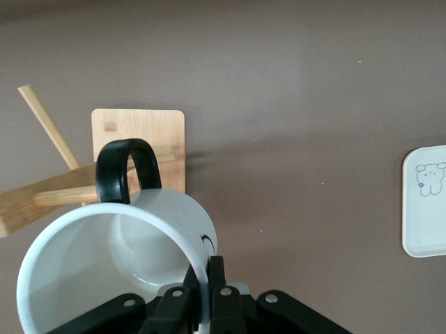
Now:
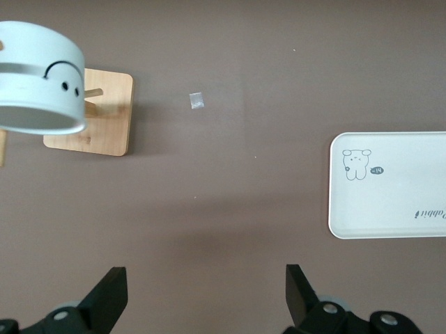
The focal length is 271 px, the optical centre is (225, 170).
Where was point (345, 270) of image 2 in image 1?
[421, 286]
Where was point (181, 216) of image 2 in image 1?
[249, 251]
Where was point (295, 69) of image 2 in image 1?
[362, 84]
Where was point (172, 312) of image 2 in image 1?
out of view
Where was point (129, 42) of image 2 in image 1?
[175, 74]
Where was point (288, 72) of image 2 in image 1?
[355, 88]
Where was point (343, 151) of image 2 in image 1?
[416, 167]
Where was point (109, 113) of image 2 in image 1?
[162, 156]
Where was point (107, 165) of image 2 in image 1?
hidden
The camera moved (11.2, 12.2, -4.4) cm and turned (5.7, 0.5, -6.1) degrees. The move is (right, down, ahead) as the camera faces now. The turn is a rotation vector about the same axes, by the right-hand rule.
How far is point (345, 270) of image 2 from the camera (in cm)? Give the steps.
In image 1: (421, 286)
Lens distortion: small
With the camera's turn undone = (421, 286) rotated by (-5.7, -0.5, 6.1) degrees = (412, 340)
Disparity in y = 340 − 270 = 70 px
Pixels from centre = 340 − 170 = 170 px
Depth = (focal length × move down − pixels from centre × move ahead) ÷ disparity = (271 × 12.2 − 170 × (-4.4)) ÷ 70 = (3306.2 − (-748)) ÷ 70 = 4054.2 ÷ 70 = 57.9 cm
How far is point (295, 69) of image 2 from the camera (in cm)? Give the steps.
In image 1: (362, 84)
Lens distortion: small
With the camera's turn undone = (362, 84) rotated by (-5.7, -0.5, 6.1) degrees = (363, 127)
Disparity in x = 363 − 295 = 68 px
Pixels from centre = 363 − 225 = 138 px
Depth = (focal length × move right − pixels from centre × move ahead) ÷ disparity = (271 × 11.2 − 138 × (-4.4)) ÷ 68 = (3035.2 − (-607.2)) ÷ 68 = 3642.4 ÷ 68 = 53.6 cm
